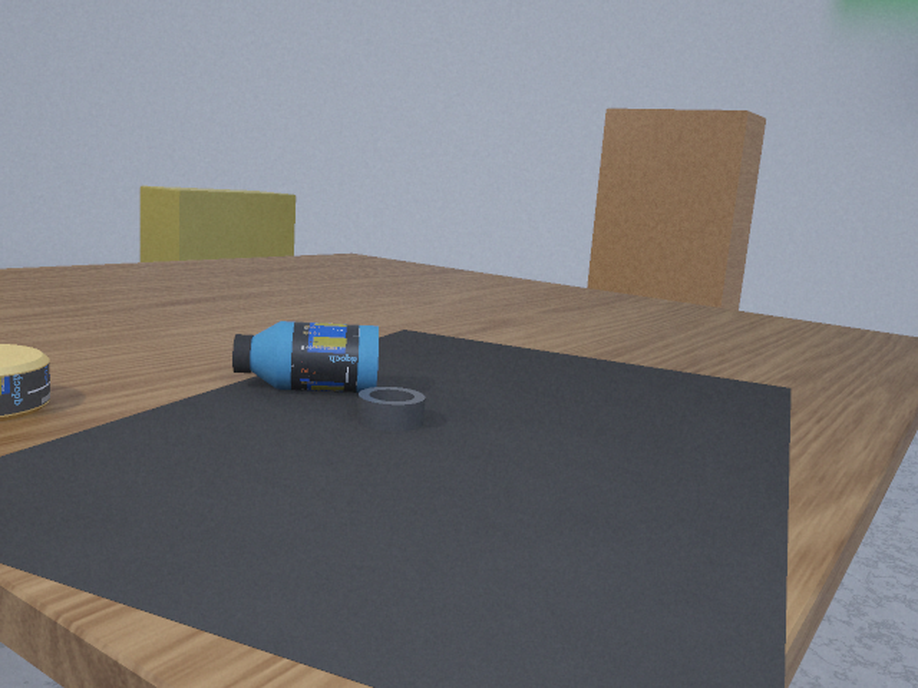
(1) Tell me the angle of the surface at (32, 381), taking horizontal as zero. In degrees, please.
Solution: 90
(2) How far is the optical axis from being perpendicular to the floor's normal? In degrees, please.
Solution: 11
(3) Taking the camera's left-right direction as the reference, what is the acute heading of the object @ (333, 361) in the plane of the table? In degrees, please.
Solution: 8
